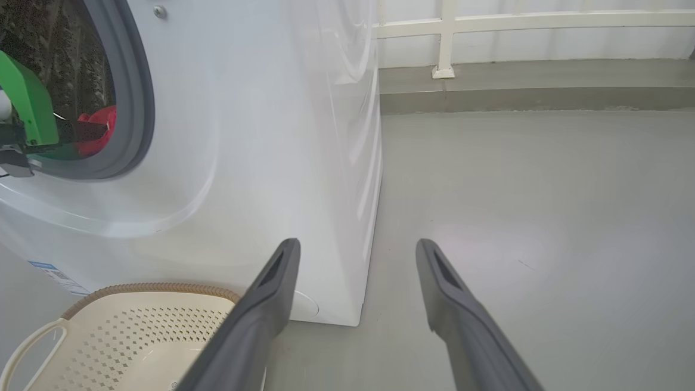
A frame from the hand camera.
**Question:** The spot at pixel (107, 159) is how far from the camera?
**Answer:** 31.2 cm

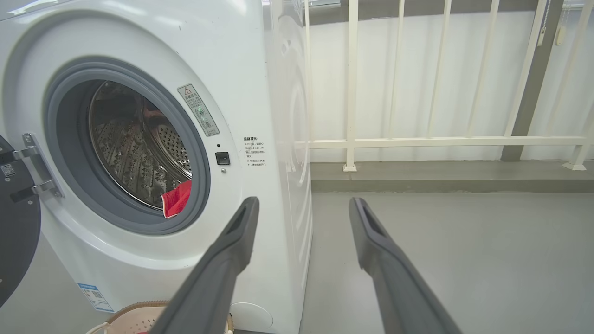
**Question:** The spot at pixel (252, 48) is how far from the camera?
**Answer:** 29.0 cm

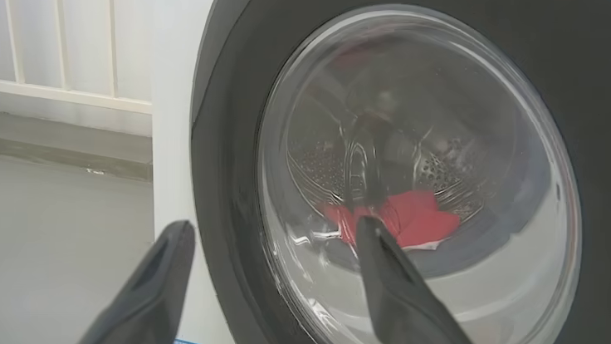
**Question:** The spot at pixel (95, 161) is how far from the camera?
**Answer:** 140.4 cm

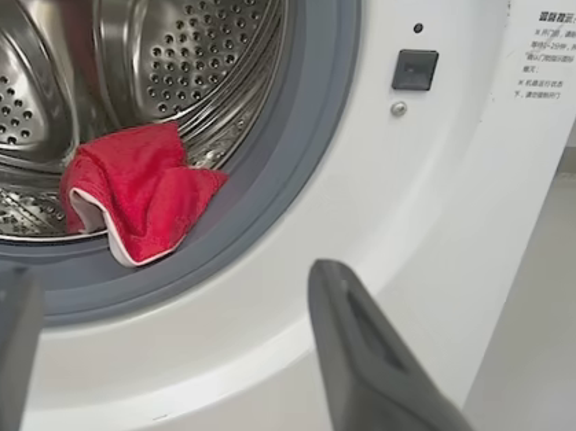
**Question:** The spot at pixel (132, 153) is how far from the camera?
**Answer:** 43.8 cm

